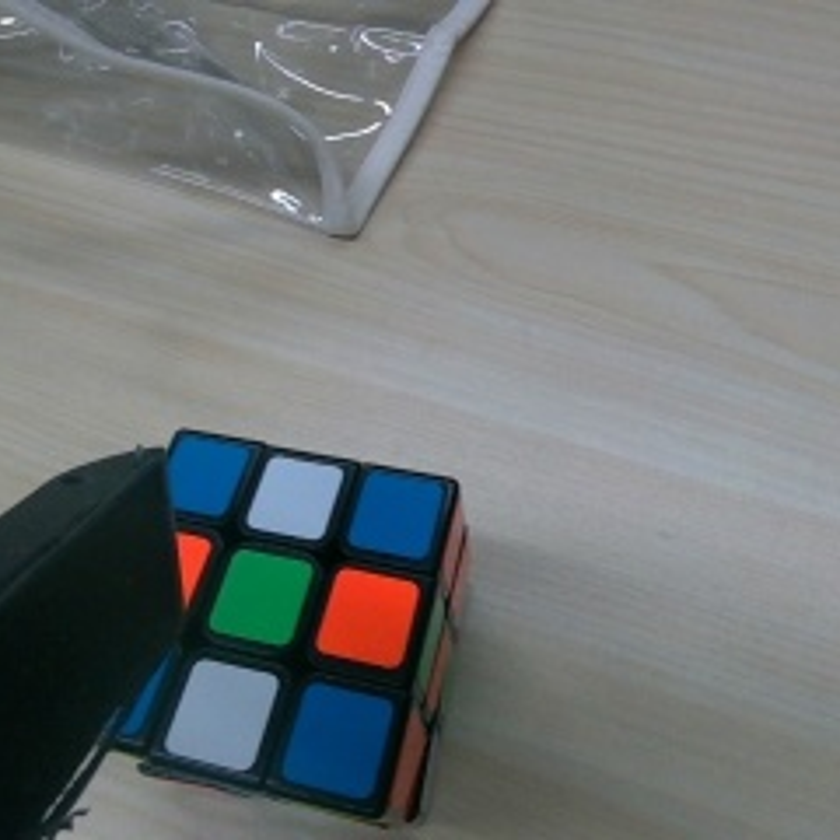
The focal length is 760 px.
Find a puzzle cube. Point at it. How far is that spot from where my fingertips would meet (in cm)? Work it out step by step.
Where the fingertips would meet: at (534, 464), depth ≈ 11.2 cm
Puzzle cube: at (281, 708), depth ≈ 11.7 cm
Ahead = object depth - fingertip depth = 11.7 - 11.2 = 0.5 cm
Right of the fingertips ≈ -3.9 cm
Down from the fingertips ≈ 3.8 cm
Total distance = sqrt(ahead^2 + right^2 + down^2) = sqrt(0.5^2 + (-3.9)^2 + 3.8^2) = 5.5 cm
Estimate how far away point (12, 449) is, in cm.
20.7
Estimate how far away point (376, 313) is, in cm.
22.9
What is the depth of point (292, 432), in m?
0.208
